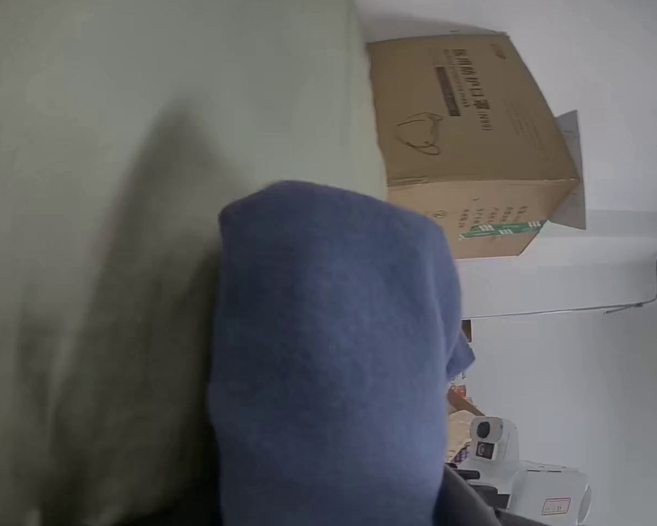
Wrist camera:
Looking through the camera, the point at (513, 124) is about 65 centimeters away.
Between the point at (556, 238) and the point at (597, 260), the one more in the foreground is the point at (556, 238).
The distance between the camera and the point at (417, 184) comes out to 68 centimeters.
